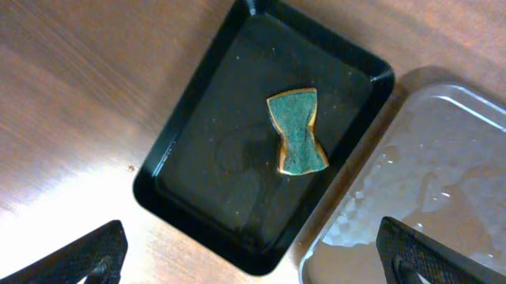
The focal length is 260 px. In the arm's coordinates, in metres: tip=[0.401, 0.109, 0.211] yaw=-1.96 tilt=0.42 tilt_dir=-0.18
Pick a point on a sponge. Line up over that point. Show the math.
Sponge: pixel (292, 106)
Going straight down, the gripper lands at: (269, 161)
Offset right in the image ≈ 0.025 m
Offset up in the image ≈ 0.064 m
Image right, in the arm's axes = (cos(yaw), sin(yaw)) = (cos(-1.96), sin(-1.96)) = (-0.379, -0.925)
Image up, in the arm's axes = (-sin(yaw), cos(yaw)) = (0.925, -0.379)
Move = offset right * image right + offset up * image up = 0.025 * (-0.379, -0.925) + 0.064 * (0.925, -0.379) = (0.050, -0.047) m
Goal = tip + move = (0.401, 0.109) + (0.050, -0.047) = (0.451, 0.062) m
Distance to move = sqrt(0.050^2 + (-0.047)^2) = 0.069 m
Lined up to begin with (within 0.02 m)? 0.069 >= 0.02, so no
